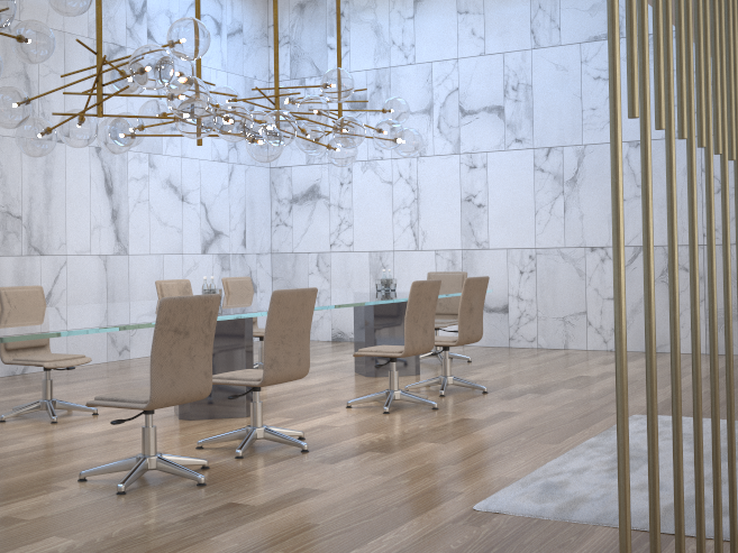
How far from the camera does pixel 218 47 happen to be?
13.3m

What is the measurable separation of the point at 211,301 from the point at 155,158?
730cm

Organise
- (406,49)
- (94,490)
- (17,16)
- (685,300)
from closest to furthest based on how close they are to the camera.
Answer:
(94,490) → (17,16) → (685,300) → (406,49)

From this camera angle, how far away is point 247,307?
700 centimetres

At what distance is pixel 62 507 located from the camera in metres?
4.79

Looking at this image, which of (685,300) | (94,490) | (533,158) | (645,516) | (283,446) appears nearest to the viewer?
(645,516)

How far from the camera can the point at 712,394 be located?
2832mm

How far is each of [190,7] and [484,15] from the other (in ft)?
12.6

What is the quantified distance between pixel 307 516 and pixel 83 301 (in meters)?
7.27

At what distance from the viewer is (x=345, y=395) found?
855cm

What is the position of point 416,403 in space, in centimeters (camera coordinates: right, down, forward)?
(38, 101, 804)

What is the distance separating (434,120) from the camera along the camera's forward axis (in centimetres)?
1313

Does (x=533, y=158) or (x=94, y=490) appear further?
(x=533, y=158)

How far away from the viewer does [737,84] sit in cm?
323

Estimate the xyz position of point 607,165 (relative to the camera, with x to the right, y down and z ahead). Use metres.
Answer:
(2.86, -1.34, 12.05)

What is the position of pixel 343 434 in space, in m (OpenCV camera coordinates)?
(-0.17, 1.05, 6.67)

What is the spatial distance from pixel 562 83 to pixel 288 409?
21.0 feet

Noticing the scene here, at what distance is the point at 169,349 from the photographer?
5130 mm

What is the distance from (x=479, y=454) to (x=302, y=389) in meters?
3.23

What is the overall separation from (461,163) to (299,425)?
21.8ft

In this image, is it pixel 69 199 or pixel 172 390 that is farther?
pixel 69 199

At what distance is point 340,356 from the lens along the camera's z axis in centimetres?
1191

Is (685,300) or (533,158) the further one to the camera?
(533,158)
